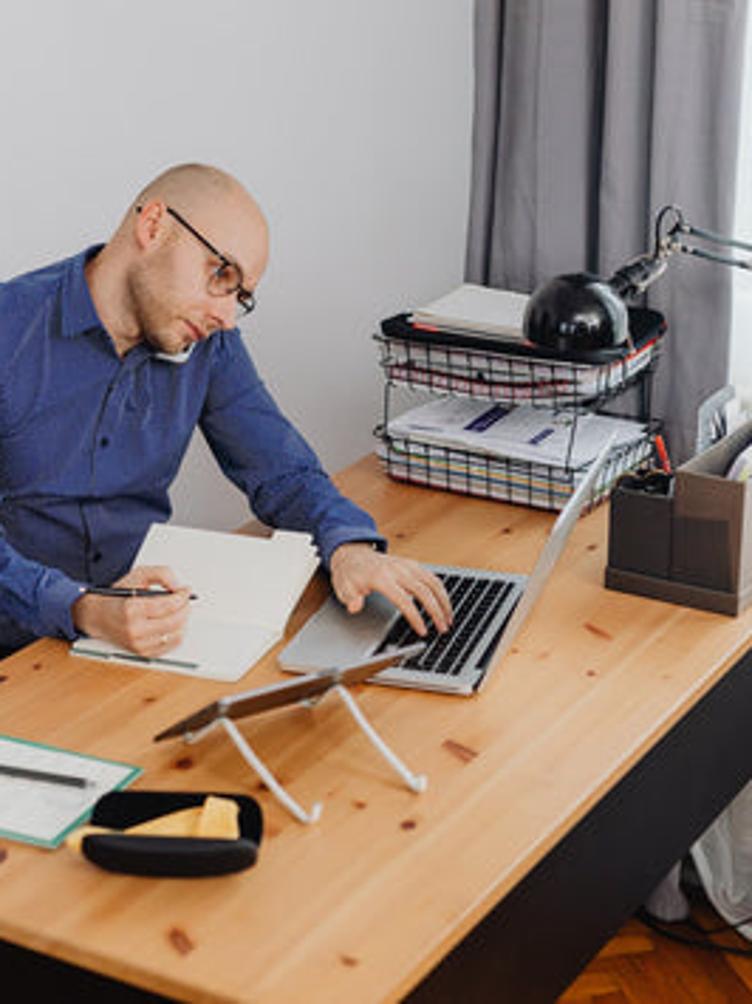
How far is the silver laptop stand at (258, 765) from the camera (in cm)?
182.4
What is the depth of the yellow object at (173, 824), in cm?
170.8
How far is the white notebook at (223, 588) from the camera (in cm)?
220.9
